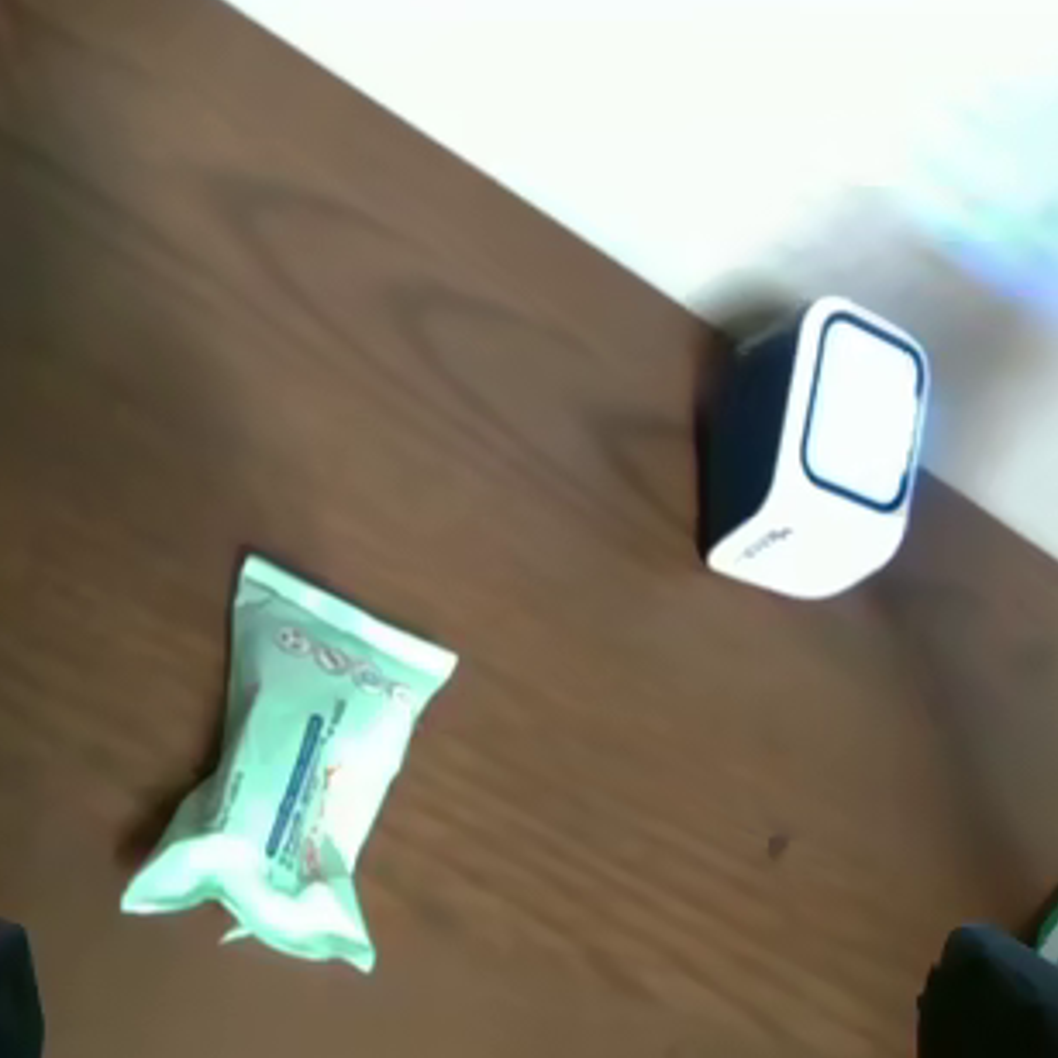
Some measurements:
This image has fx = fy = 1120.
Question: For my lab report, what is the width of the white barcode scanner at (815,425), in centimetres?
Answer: 10.2 cm

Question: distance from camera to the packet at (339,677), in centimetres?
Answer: 38.7 cm

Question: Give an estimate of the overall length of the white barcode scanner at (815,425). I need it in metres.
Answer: 0.143 m

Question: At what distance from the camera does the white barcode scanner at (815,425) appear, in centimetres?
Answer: 51.1 cm

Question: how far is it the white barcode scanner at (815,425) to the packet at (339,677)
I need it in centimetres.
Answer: 25.9 cm

